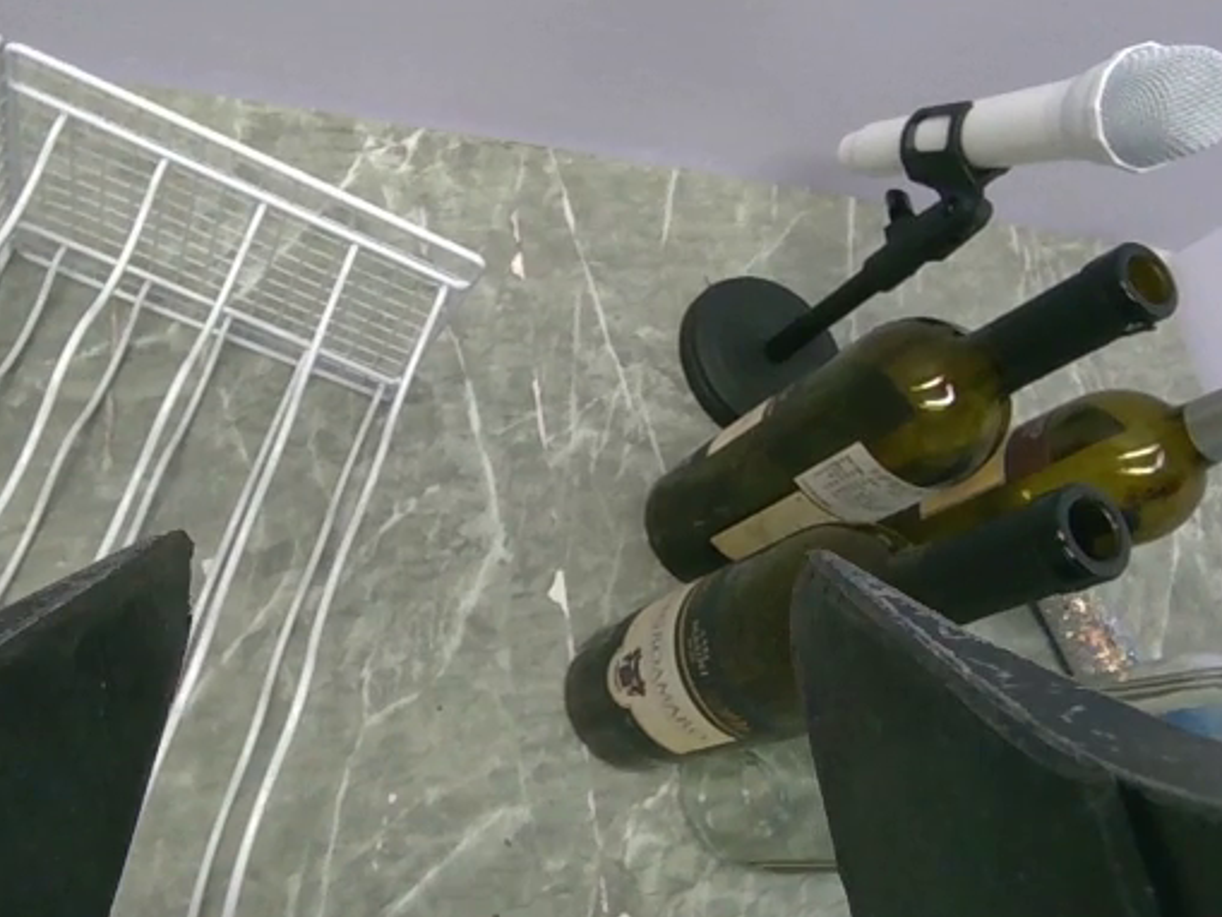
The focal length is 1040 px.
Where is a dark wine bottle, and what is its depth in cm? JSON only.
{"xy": [1122, 445], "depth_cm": 45.7}
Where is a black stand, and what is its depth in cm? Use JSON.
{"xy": [755, 332], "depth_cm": 64.7}
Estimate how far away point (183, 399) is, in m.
0.507
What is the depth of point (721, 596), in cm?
40.2
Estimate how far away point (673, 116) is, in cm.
65.1
